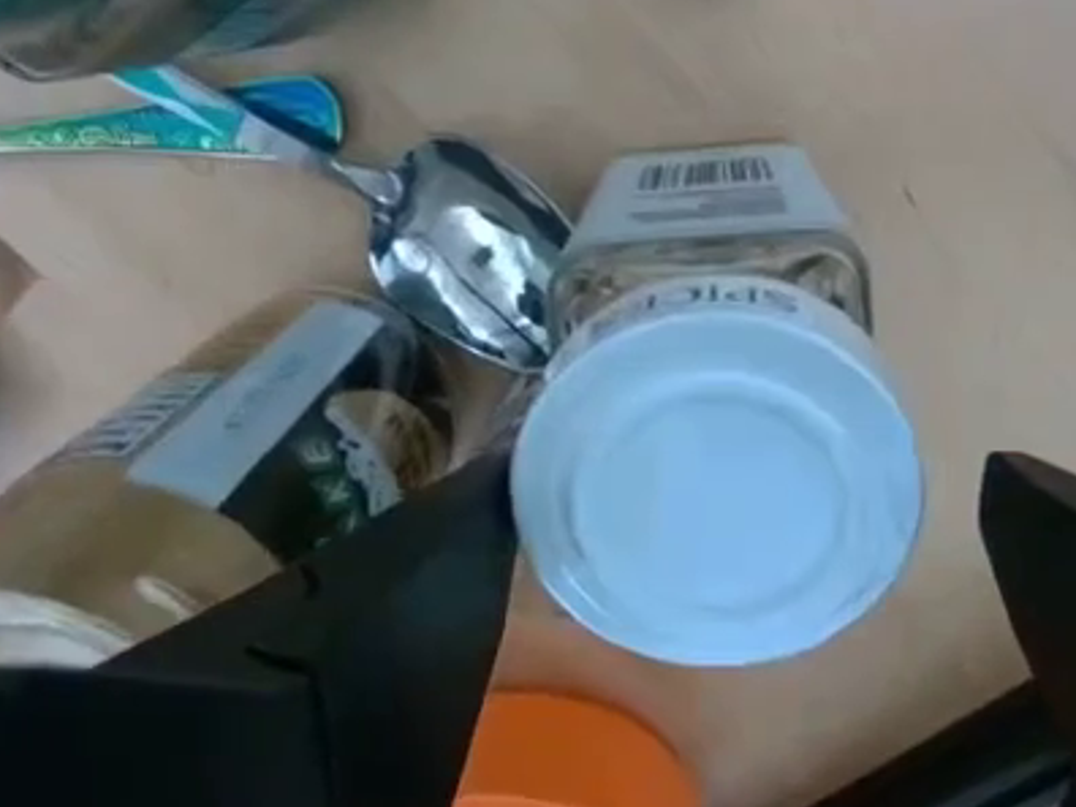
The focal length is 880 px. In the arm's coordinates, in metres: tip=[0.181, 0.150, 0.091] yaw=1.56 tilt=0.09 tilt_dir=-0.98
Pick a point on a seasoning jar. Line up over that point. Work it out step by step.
Seasoning jar: pixel (715, 452)
Spot straight below the gripper: (747, 484)
Gap right in the image ~ -0.004 m
Gap up in the image ~ 0.012 m
Image right, in the arm's axes = (cos(yaw), sin(yaw)) = (cos(1.56), sin(1.56)) = (0.011, 1.000)
Image up, in the arm's axes = (-sin(yaw), cos(yaw)) = (-1.000, 0.011)
Move = gap right * image right + gap up * image up = -0.004 * (0.011, 1.000) + 0.012 * (-1.000, 0.011) = (-0.012, -0.004) m
Target = tip + move = (0.181, 0.150) + (-0.012, -0.004) = (0.169, 0.146) m
Distance to move = sqrt((-0.012)**2 + (-0.004)**2) = 0.013 m
Lined up before moving (within 0.02 m)? 0.013 < 0.02, so yes
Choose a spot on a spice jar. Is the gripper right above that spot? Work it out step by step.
Spice jar: pixel (273, 441)
Spot straight below the gripper: (747, 484)
Gap right in the image ~ -0.075 m
Gap up in the image ~ -0.011 m, after correcting for the viewing angle (in raw pixels, the point is above the landing spot)
Image right, in the arm's axes = (cos(yaw), sin(yaw)) = (cos(1.56), sin(1.56)) = (0.011, 1.000)
Image up, in the arm's axes = (-sin(yaw), cos(yaw)) = (-1.000, 0.011)
Move = gap right * image right + gap up * image up = -0.075 * (0.011, 1.000) + (-0.011) * (-1.000, 0.011) = (0.010, -0.075) m
Target = tip + move = (0.181, 0.150) + (0.010, -0.075) = (0.191, 0.075) m
Distance to move = sqrt(0.010**2 + (-0.075)**2) = 0.076 m
Lined up (within 0.02 m)? 0.076 >= 0.02, so no
